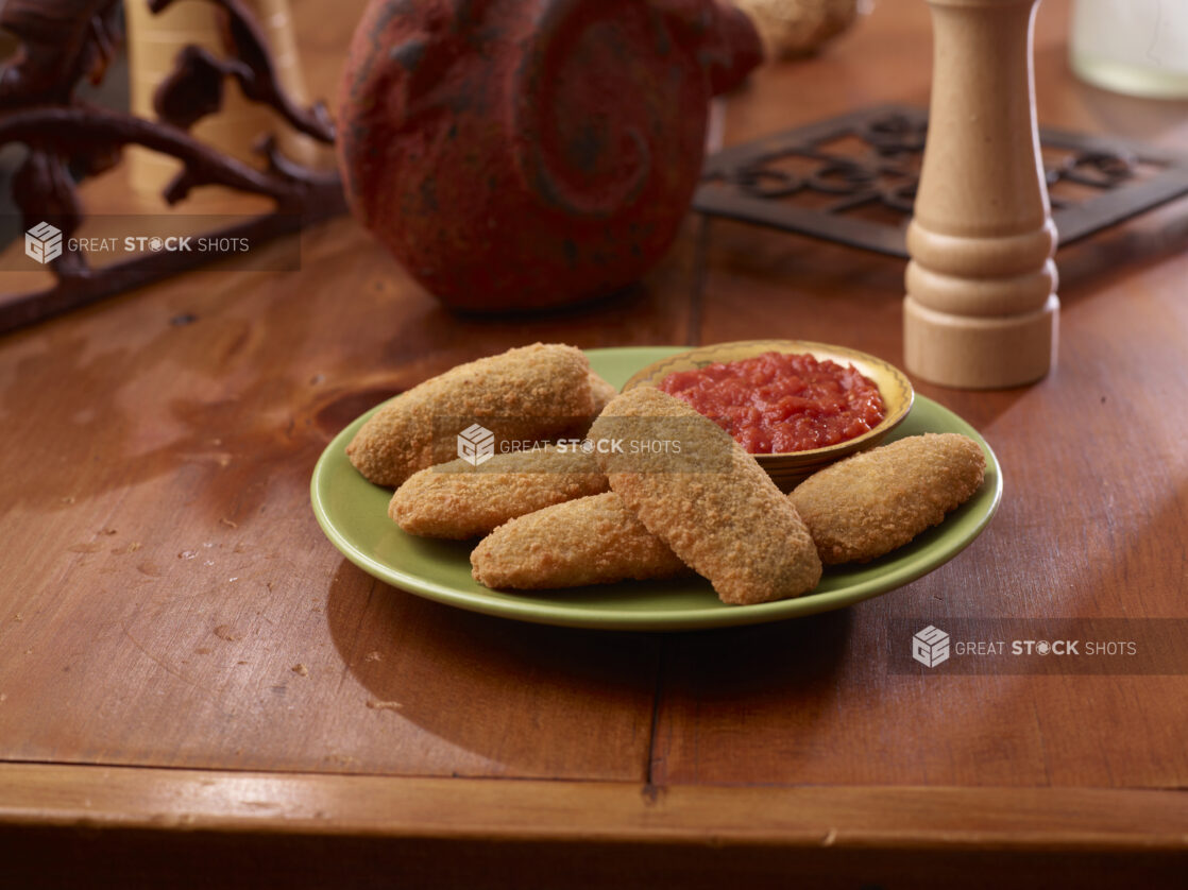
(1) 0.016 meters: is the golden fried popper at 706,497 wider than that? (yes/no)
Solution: yes
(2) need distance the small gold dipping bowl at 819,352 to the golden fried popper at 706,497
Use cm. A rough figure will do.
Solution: 14 centimeters
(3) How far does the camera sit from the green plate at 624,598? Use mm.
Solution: 522 millimeters
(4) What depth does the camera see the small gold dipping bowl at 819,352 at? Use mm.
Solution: 645 millimeters
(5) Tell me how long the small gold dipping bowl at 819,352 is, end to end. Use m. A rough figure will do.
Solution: 0.09 meters
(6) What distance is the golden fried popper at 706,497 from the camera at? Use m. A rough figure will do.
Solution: 0.53 meters
